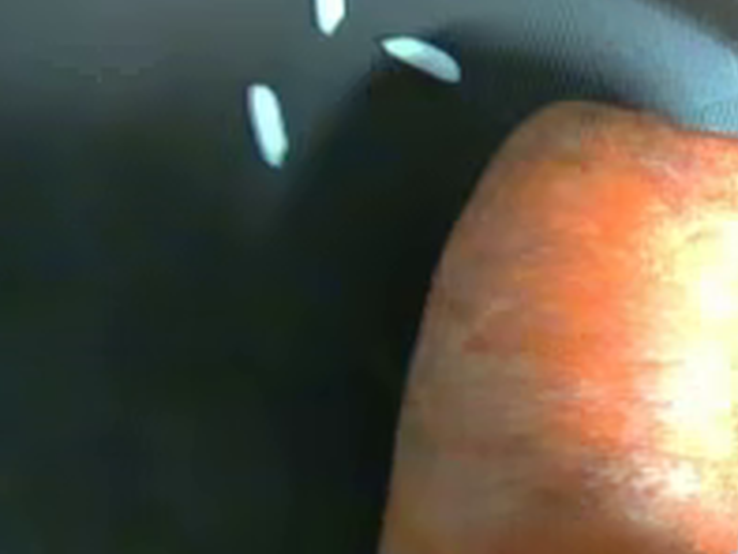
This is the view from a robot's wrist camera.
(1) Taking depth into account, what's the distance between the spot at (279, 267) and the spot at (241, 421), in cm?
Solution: ~1.5 cm.
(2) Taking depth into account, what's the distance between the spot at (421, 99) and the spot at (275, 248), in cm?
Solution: ~1.9 cm.
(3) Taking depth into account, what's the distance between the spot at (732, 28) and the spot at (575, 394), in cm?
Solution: ~3.8 cm.
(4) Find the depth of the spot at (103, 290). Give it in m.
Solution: ~0.114 m.
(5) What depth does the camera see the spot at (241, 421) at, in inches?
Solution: ~4.5 in.
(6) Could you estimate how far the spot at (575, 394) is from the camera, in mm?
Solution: ~88 mm.
